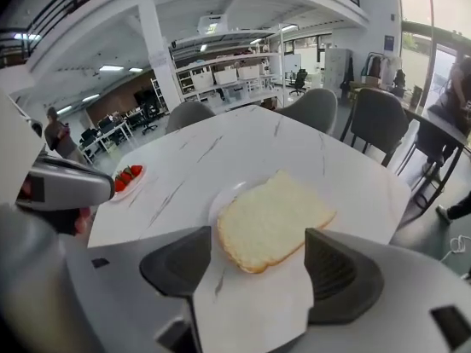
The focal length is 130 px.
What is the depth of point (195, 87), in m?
1.79
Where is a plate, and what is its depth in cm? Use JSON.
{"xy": [225, 199], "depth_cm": 20.5}
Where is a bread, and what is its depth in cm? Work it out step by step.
Position in the image: (271, 221)
Endpoints: (250, 189), (295, 251)
Size in pixels = √((295 − 250)² + (251 − 189)²) = 77 px
Physical size ≈ 9.8 cm
Depth = focal length × physical size / size in pixels = 130 × 9.8 / 77 = 16.5 cm
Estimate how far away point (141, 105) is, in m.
3.85
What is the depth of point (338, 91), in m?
3.58
